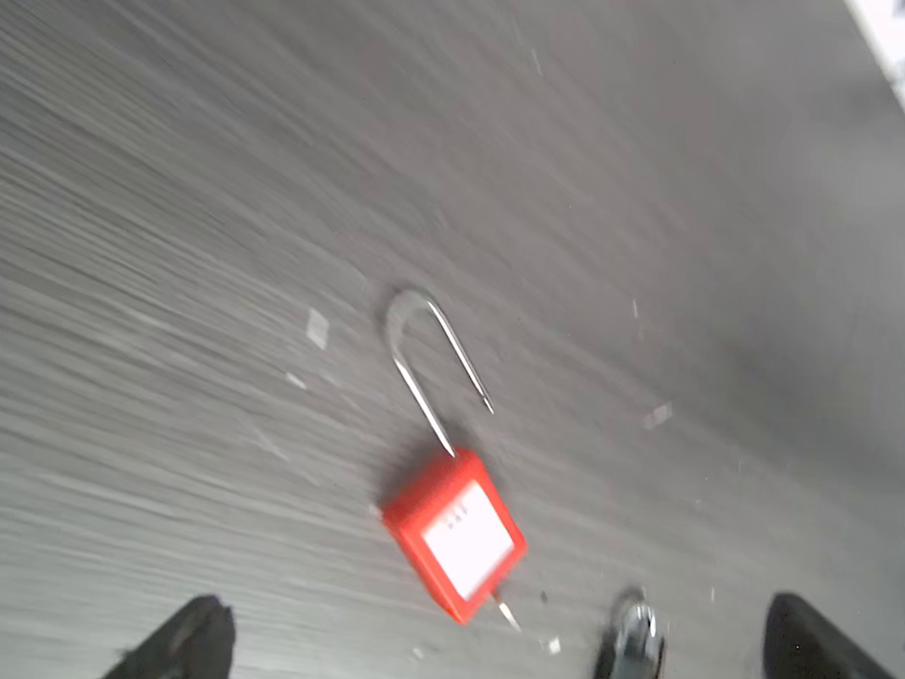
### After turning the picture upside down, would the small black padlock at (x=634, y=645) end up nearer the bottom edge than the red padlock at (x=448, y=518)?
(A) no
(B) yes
(A)

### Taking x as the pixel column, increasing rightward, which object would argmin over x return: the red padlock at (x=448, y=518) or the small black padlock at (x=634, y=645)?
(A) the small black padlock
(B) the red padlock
(B)

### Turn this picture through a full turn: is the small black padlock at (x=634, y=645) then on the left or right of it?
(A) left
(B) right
(B)

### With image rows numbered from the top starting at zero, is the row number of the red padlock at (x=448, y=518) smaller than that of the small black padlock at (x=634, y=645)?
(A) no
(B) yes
(B)

